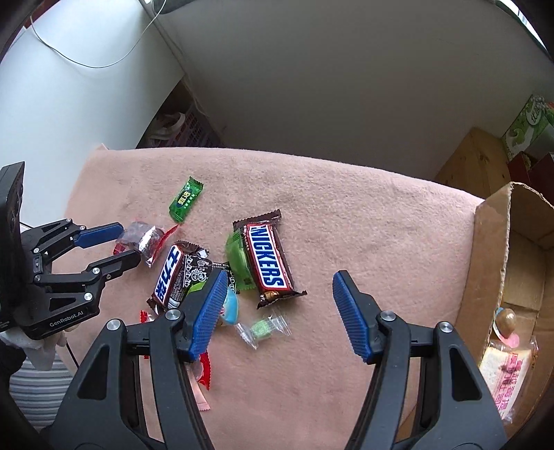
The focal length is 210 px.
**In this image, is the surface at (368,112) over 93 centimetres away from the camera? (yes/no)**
no

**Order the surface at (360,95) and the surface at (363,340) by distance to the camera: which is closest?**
the surface at (363,340)

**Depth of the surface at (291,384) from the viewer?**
13.6 centimetres

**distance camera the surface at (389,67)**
38.9 centimetres

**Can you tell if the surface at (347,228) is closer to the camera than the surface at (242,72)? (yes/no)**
yes

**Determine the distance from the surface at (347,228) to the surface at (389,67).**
50.7 centimetres

